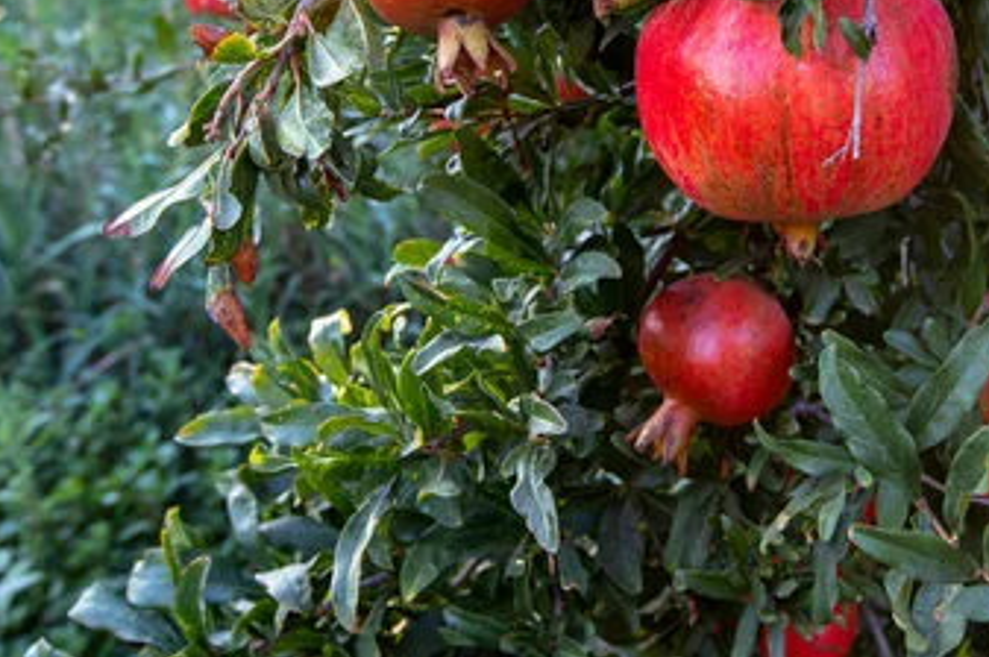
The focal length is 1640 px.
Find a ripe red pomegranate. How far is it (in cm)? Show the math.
Position in the image: (796, 104)
Edge pixels: (638, 112), (952, 92)
Apparent size = √((952 − 638)² + (112 − 92)²) = 315 px
Actual size ≈ 10.2 cm
Distance = focal length × actual size ÷ apparent size = 1640 × 10.2 ÷ 315 = 53.1 cm
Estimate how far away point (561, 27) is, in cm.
65.0
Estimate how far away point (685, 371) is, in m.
0.625
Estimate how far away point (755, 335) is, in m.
0.628
